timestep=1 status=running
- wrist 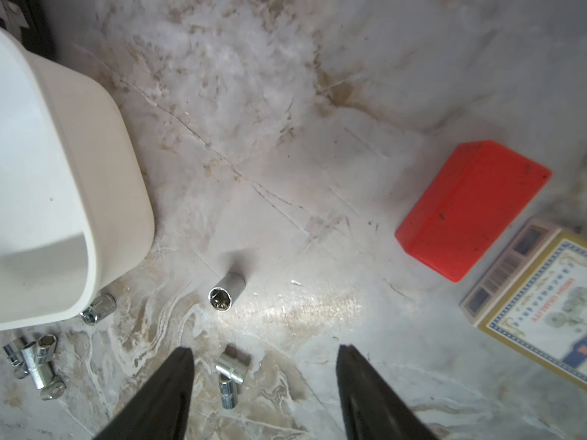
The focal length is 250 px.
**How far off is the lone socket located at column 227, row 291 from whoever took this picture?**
approx. 16.4 centimetres

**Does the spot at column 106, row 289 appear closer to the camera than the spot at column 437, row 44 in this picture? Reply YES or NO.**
NO

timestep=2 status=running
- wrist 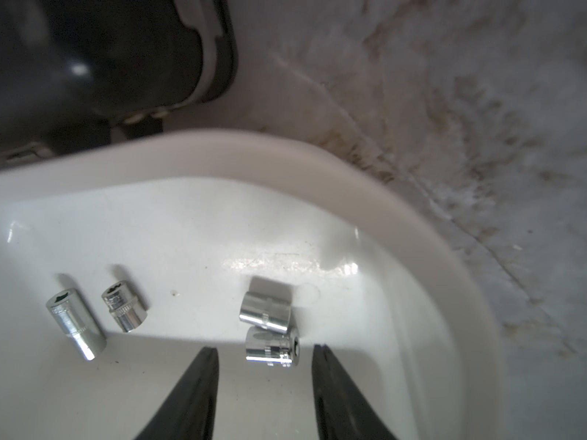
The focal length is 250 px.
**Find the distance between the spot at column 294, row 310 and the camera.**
approx. 12.9 centimetres

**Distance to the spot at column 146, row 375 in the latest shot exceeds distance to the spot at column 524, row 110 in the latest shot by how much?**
approx. 9.1 centimetres

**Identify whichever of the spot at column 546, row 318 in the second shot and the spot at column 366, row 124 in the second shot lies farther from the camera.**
the spot at column 546, row 318 in the second shot

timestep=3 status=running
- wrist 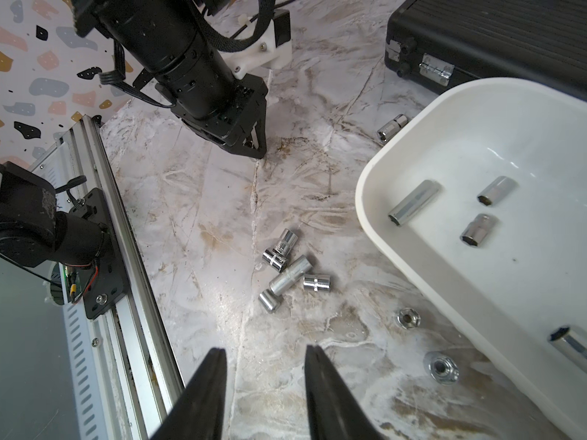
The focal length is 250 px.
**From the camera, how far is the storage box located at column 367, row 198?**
approx. 22.5 centimetres

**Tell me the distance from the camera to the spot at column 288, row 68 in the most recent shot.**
approx. 36.9 centimetres

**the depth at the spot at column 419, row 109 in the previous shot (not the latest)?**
approx. 8.7 centimetres

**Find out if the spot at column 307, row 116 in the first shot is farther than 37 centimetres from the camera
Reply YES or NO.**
NO

